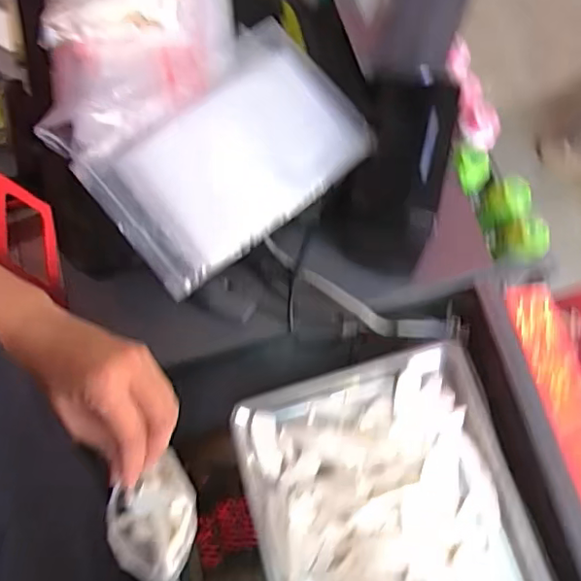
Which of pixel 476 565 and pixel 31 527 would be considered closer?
pixel 31 527

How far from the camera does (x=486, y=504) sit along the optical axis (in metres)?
0.595

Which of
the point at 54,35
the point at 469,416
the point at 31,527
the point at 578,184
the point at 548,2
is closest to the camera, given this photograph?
the point at 31,527

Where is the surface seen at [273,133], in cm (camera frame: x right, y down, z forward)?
(-1.6, -15.1, 56.1)

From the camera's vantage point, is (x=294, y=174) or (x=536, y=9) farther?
(x=536, y=9)

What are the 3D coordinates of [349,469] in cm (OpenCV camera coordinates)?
(6.0, 18.4, 60.1)

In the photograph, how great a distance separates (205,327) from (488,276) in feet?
1.084

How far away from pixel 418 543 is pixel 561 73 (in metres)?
1.965

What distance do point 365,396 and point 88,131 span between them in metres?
0.383

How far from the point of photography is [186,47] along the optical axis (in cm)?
58.1

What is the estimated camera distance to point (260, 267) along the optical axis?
2.173ft

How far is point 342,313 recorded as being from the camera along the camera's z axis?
654 millimetres

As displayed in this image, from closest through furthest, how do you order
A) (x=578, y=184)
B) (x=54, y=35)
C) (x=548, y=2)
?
(x=54, y=35) < (x=578, y=184) < (x=548, y=2)

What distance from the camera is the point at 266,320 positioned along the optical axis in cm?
66.1

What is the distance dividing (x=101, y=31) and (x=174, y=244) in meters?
0.227

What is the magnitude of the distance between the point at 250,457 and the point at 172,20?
1.467ft

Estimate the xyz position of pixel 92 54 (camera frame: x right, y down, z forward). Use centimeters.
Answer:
(-19.3, -23.0, 57.2)

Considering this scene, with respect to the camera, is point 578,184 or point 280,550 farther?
point 578,184

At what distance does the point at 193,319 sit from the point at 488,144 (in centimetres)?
47.7

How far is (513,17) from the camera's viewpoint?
2107 mm

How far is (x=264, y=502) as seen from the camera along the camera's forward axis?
603 mm

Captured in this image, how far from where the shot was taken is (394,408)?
618mm

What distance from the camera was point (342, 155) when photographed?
0.567 meters
